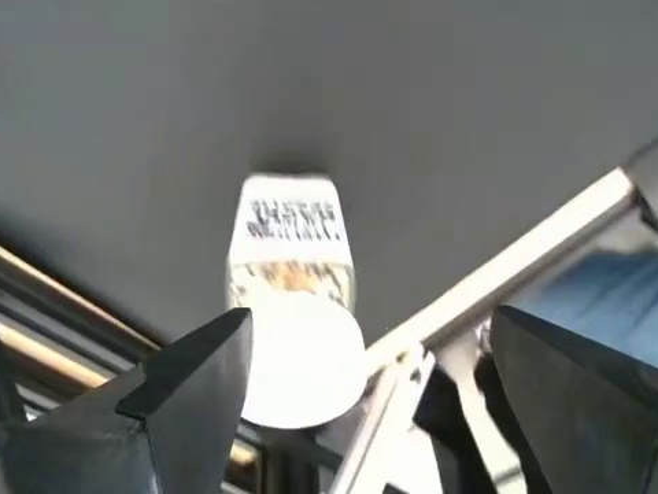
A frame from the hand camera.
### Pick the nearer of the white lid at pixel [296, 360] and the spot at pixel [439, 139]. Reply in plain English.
Of the white lid at pixel [296, 360] and the spot at pixel [439, 139], nearest the camera position is the white lid at pixel [296, 360].

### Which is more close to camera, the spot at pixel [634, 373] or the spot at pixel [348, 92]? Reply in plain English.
Between the spot at pixel [634, 373] and the spot at pixel [348, 92], the one closer to the camera is the spot at pixel [634, 373].

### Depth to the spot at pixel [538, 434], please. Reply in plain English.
The distance from the camera to the spot at pixel [538, 434] is 8 centimetres.

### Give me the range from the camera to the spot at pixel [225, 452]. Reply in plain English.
From the viewpoint of this photo, the spot at pixel [225, 452] is 9 centimetres away.

